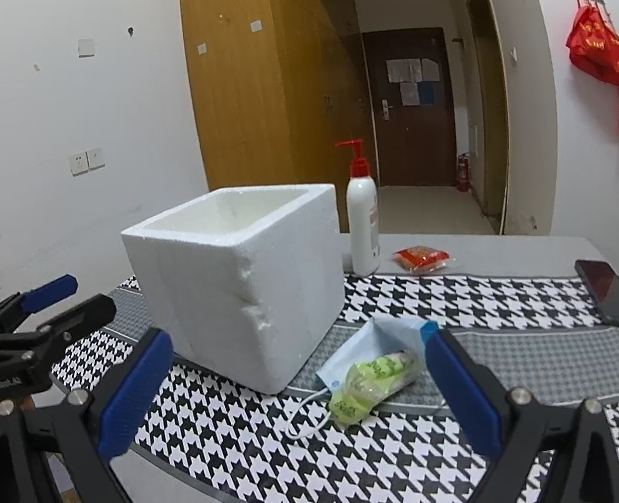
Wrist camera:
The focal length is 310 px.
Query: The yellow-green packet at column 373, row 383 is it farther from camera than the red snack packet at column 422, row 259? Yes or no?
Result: No.
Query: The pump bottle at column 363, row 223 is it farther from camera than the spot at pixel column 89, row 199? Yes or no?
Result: No.
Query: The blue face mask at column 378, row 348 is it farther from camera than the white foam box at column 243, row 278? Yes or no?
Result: Yes.
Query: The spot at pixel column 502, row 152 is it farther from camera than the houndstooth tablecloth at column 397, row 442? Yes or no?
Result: Yes.
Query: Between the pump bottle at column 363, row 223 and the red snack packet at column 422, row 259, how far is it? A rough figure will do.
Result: Just about 4 in.
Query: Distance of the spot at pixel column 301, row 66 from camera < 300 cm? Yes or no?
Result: Yes.
